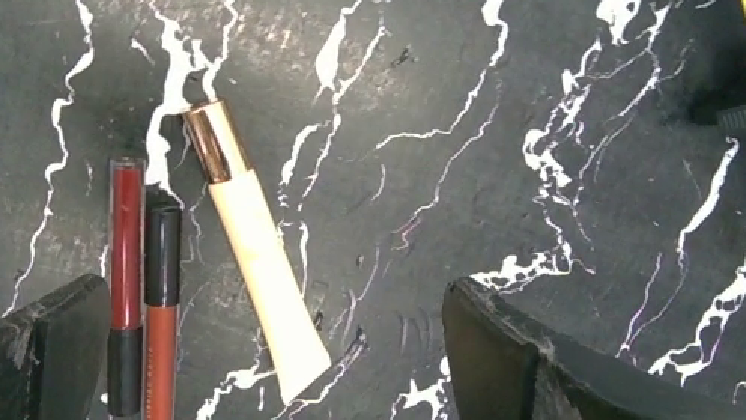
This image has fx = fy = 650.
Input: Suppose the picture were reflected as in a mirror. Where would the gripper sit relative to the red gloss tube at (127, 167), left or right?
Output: Left.
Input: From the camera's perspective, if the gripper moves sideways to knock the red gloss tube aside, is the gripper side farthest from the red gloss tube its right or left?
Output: Right.
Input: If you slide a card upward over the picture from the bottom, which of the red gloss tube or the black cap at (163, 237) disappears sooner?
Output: The black cap.
